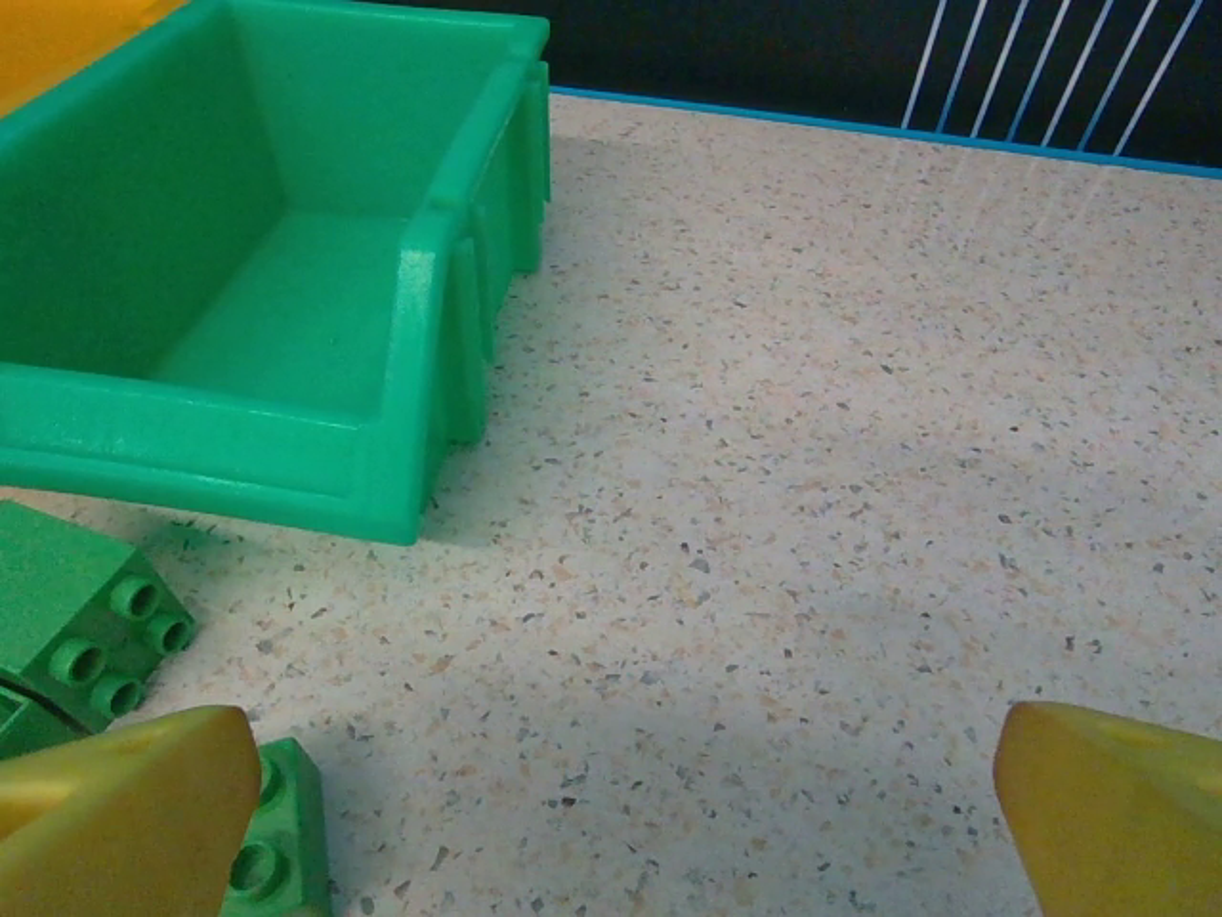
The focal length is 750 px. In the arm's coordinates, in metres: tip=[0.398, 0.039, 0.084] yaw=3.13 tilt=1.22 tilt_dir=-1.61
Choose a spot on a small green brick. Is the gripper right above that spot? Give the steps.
Small green brick: pixel (90, 619)
Going straight down, the gripper lands at: (606, 898)
Offset right in the image ≈ -0.109 m
Offset up in the image ≈ 0.044 m
Image right, in the arm's axes = (cos(yaw), sin(yaw)) = (cos(3.13), sin(3.13)) = (-1.000, 0.012)
Image up, in the arm's axes = (-sin(yaw), cos(yaw)) = (-0.012, -1.000)
Move = offset right * image right + offset up * image up = -0.109 * (-1.000, 0.012) + 0.044 * (-0.012, -1.000) = (0.108, -0.045) m
Target = tip + move = (0.398, 0.039) + (0.108, -0.045) = (0.506, -0.006) m
Length of the move = sqrt(0.108^2 + (-0.045)^2) = 0.117 m
Lined up (within 0.02 m)? 0.117 >= 0.02, so no
